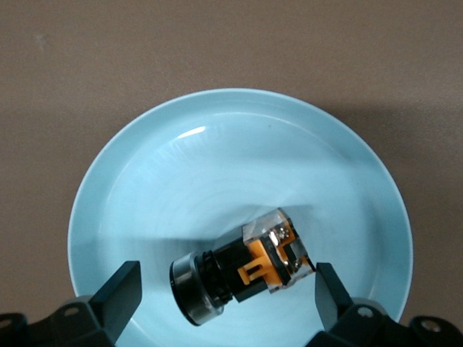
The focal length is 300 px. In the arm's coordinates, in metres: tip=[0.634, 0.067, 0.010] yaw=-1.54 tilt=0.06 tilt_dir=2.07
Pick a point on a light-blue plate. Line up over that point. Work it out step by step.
Light-blue plate: pixel (153, 179)
Spot straight below the gripper: (228, 278)
Gap right in the image ≈ -0.042 m
Gap up in the image ≈ 0.054 m
Image right, in the arm's axes = (cos(yaw), sin(yaw)) = (cos(-1.54), sin(-1.54)) = (0.031, -1.000)
Image up, in the arm's axes = (-sin(yaw), cos(yaw)) = (1.000, 0.031)
Move = gap right × image right + gap up × image up = -0.042 × (0.031, -1.000) + 0.054 × (1.000, 0.031) = (0.053, 0.044) m
Target = tip + move = (0.634, 0.067) + (0.053, 0.044) = (0.687, 0.111) m
Distance to move = √(0.053² + 0.044²) = 0.069 m
Lined up already (within 0.02 m)? 0.069 ≥ 0.02, so no
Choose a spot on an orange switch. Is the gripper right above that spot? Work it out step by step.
Orange switch: pixel (242, 264)
Spot straight below the gripper: (228, 278)
Gap right in the image ≈ 0.009 m
Gap up in the image ≈ 0.015 m
Image right, in the arm's axes = (cos(yaw), sin(yaw)) = (cos(-1.54), sin(-1.54)) = (0.031, -1.000)
Image up, in the arm's axes = (-sin(yaw), cos(yaw)) = (1.000, 0.031)
Move = gap right × image right + gap up × image up = 0.009 × (0.031, -1.000) + 0.015 × (1.000, 0.031) = (0.015, -0.009) m
Target = tip + move = (0.634, 0.067) + (0.015, -0.009) = (0.649, 0.058) m
Distance to move = √(0.015² + (-0.009)²) = 0.017 m
Lined up (within 0.02 m)? 0.017 < 0.02, so yes
